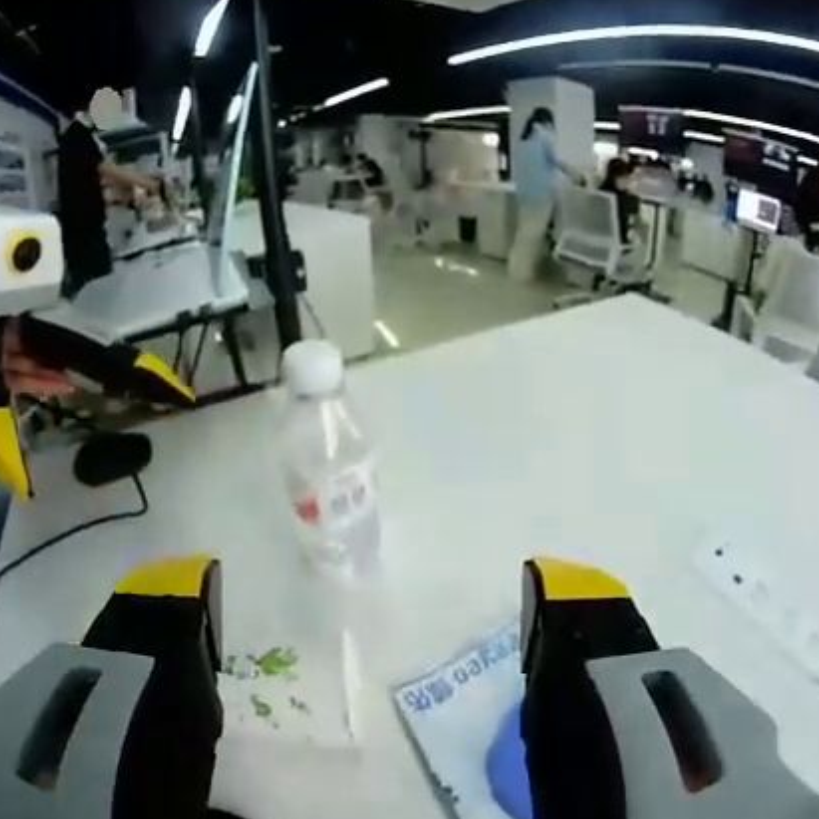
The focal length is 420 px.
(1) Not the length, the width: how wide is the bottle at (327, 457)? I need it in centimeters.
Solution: About 5.3 cm across.
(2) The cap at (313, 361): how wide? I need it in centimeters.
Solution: 3.1 cm, roughly.
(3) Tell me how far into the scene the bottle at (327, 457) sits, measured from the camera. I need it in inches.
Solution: It's 9.1 in away.
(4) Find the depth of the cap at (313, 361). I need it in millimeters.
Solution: Roughly 218 mm.
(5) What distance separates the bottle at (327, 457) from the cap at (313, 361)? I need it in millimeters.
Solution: They're about 55 mm apart.
